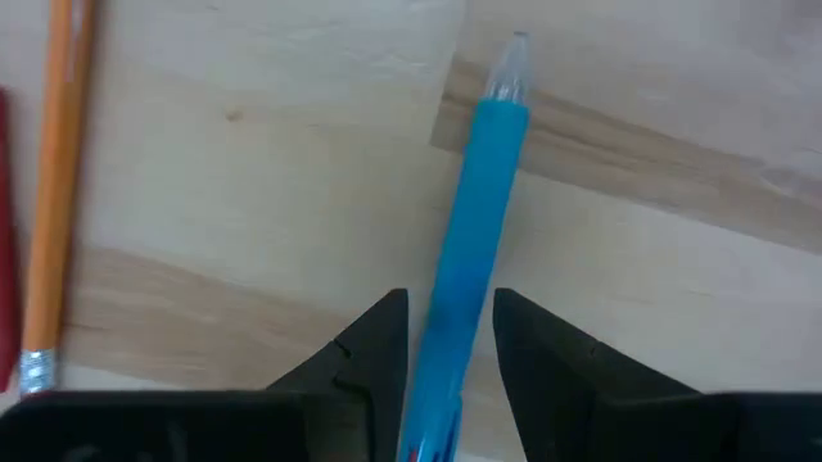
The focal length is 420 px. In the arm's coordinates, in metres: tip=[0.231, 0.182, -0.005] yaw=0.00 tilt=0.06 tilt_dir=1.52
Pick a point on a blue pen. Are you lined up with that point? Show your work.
Blue pen: at (472, 231)
Spot straight below the gripper: (452, 304)
Offset right in the image ≈ 0.005 m
Offset up in the image ≈ 0.020 m
Image right, in the arm's axes = (cos(yaw), sin(yaw)) = (cos(0.00), sin(0.00)) = (1.000, 0.000)
Image up, in the arm's axes = (-sin(yaw), cos(yaw)) = (0.000, 1.000)
Move = offset right · image right + offset up · image up = 0.005 · (1.000, 0.000) + 0.020 · (0.000, 1.000) = (0.005, 0.020) m
Goal = tip + move = (0.231, 0.182) + (0.005, 0.020) = (0.236, 0.202) m
Distance to move = √(0.005² + 0.020²) = 0.021 m
Lined up (within 0.02 m)? 0.021 ≥ 0.02, so no
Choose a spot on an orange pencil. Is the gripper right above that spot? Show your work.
Orange pencil: at (58, 168)
Spot straight below the gripper: (452, 304)
Offset right in the image ≈ -0.101 m
Offset up in the image ≈ 0.035 m
Image right, in the arm's axes = (cos(yaw), sin(yaw)) = (cos(0.00), sin(0.00)) = (1.000, 0.000)
Image up, in the arm's axes = (-sin(yaw), cos(yaw)) = (0.000, 1.000)
Move = offset right · image right + offset up · image up = -0.101 · (1.000, 0.000) + 0.035 · (0.000, 1.000) = (-0.101, 0.035) m
Goal = tip + move = (0.231, 0.182) + (-0.101, 0.035) = (0.130, 0.217) m
Distance to move = √((-0.101)² + 0.035²) = 0.107 m
Lined up (within 0.02 m)? 0.107 ≥ 0.02, so no
